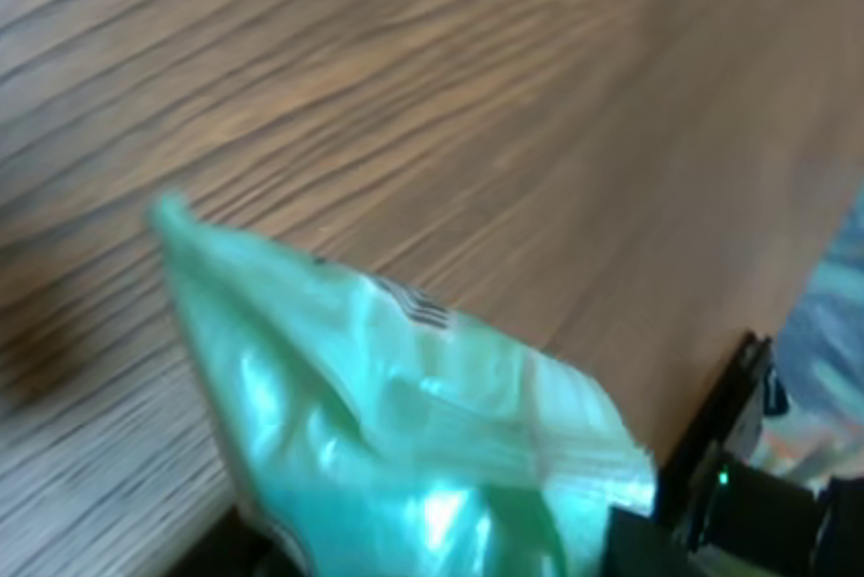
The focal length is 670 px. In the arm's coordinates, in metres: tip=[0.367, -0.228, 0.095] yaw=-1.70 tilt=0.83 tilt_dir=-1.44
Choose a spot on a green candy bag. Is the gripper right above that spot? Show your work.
Green candy bag: at (436, 460)
Spot straight below the gripper: (113, 325)
Offset right in the image ≈ -0.011 m (measured parallel to the ground, though from here the point appears right of the landing spot)
Offset up in the image ≈ 0.018 m (measured parallel to the ground, though from here the point appears below the landing spot)
Image right, in the arm's axes = (cos(yaw), sin(yaw)) = (cos(-1.70), sin(-1.70)) = (-0.129, -0.992)
Image up, in the arm's axes = (-sin(yaw), cos(yaw)) = (0.992, -0.129)
Move = offset right × image right + offset up × image up = -0.011 × (-0.129, -0.992) + 0.018 × (0.992, -0.129) = (0.019, 0.009) m
Goal = tip + move = (0.367, -0.228) + (0.019, 0.009) = (0.386, -0.219) m
Length of the move = √(0.019² + 0.009²) = 0.021 m
Lined up (within 0.02 m)? 0.021 ≥ 0.02, so no
